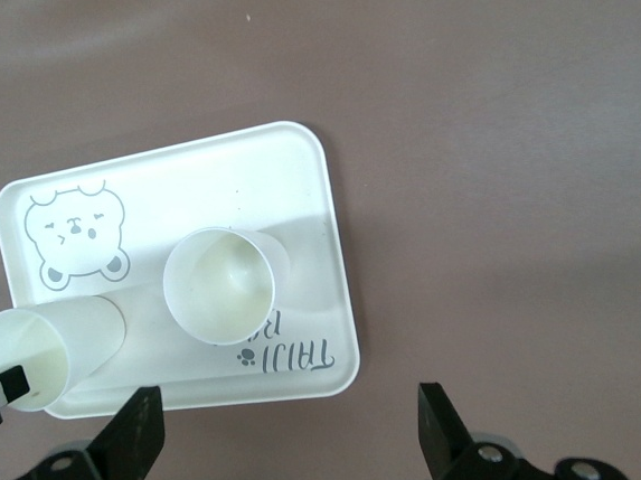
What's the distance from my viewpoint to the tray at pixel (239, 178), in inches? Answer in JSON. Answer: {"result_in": 13.8}
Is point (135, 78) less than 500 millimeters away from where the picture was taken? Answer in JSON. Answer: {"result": true}
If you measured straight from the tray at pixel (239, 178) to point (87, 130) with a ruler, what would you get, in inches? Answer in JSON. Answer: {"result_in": 5.8}
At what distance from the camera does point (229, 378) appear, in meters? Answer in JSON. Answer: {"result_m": 0.371}
